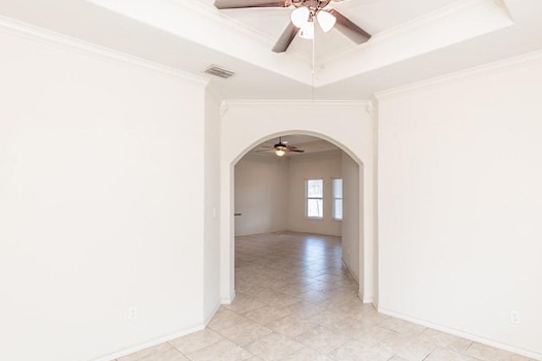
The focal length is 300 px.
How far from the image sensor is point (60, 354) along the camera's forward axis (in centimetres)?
247

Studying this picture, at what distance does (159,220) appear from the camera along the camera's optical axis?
3.00m

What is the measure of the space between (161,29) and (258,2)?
874 millimetres

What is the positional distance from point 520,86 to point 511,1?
3.45 ft

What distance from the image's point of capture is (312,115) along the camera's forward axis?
395 cm

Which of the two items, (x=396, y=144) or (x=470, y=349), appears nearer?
(x=470, y=349)

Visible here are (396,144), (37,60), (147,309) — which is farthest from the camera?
(396,144)

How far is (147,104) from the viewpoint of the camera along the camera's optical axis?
2.97 metres

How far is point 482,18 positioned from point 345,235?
14.9 feet

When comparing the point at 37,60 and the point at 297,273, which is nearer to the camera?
the point at 37,60

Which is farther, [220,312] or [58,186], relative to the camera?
[220,312]

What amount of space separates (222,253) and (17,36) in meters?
2.85

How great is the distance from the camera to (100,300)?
105 inches

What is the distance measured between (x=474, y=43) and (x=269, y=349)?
3229 mm

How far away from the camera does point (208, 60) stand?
286 centimetres

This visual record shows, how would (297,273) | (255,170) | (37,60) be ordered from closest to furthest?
(37,60)
(297,273)
(255,170)

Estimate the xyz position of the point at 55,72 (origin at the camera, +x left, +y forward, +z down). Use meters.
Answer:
(1.68, 2.52, -0.84)

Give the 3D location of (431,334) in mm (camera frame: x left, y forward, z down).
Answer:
(-1676, 2950, 1614)

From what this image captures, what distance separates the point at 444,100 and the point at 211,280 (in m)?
3.30

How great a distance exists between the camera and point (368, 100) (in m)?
3.79

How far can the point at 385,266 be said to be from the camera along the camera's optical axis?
353 centimetres

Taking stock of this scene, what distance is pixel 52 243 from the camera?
246 cm

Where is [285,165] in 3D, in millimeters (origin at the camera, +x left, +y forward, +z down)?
(-601, 11658, -567)
